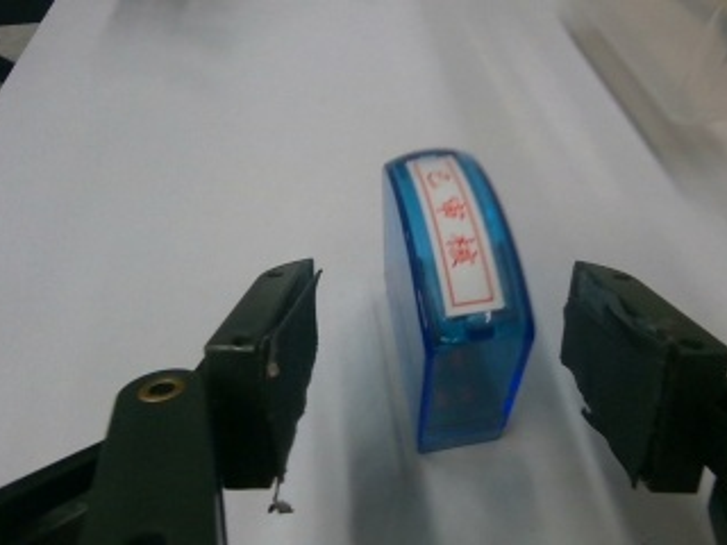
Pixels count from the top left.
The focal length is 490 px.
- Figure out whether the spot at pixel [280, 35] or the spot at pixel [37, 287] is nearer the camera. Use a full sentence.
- Of the spot at pixel [37, 287] and the spot at pixel [280, 35], the one in front from the camera's view is the spot at pixel [37, 287].
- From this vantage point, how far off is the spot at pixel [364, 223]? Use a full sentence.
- The estimated depth of the spot at pixel [364, 223] from the camera is 0.169 m.
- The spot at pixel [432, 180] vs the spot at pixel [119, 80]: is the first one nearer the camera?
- yep
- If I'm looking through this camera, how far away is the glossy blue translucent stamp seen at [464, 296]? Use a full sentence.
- In camera coordinates, the glossy blue translucent stamp seen at [464, 296] has a depth of 0.083 m.
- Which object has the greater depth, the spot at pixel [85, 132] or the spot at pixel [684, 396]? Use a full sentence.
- In terms of distance to the camera, between the spot at pixel [85, 132] and the spot at pixel [684, 396] the larger belongs to the spot at pixel [85, 132].
